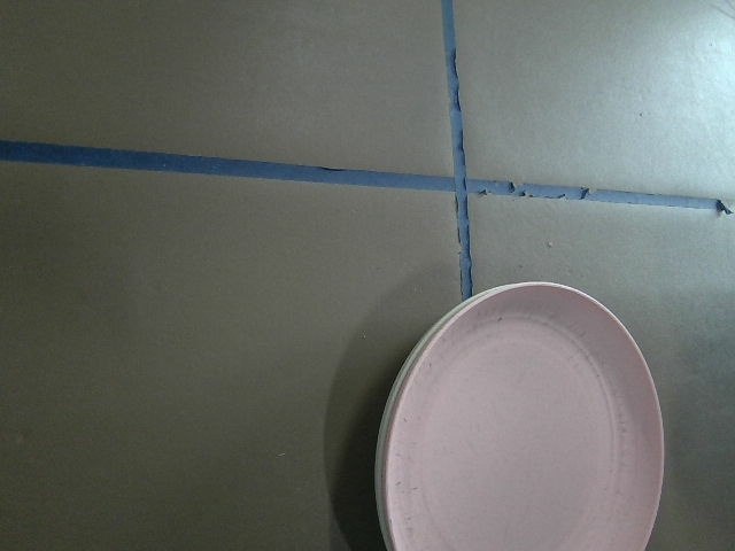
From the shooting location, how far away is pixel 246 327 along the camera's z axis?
299 mm

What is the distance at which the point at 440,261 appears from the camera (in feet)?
1.179

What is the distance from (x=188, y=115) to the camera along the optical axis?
29.4cm

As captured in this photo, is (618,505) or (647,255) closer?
(618,505)

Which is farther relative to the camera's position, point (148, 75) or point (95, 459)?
point (148, 75)

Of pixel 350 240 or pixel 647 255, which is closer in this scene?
pixel 350 240

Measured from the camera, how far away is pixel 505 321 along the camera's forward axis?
356 mm

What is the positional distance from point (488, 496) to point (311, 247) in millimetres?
197

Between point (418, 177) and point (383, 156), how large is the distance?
2.9cm

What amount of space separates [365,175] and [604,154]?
224 mm

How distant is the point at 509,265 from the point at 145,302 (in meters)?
0.244

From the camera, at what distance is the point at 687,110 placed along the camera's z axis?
49.7cm

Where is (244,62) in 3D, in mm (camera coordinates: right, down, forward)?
(-72, -125, 309)

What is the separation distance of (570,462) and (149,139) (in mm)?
341

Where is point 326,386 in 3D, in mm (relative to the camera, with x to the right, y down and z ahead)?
(-24, 64, 317)

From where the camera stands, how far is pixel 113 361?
268mm

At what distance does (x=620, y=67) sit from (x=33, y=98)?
43.9cm

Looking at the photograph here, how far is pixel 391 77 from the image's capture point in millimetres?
353

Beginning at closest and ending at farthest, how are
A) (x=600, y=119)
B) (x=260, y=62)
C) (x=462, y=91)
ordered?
(x=260, y=62)
(x=462, y=91)
(x=600, y=119)

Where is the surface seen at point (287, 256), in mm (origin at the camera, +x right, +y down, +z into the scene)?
(-47, -13, 313)

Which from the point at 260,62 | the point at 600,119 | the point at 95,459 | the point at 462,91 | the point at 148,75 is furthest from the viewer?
the point at 600,119

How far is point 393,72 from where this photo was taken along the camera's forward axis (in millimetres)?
355

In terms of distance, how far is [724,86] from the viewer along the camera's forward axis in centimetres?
52.6
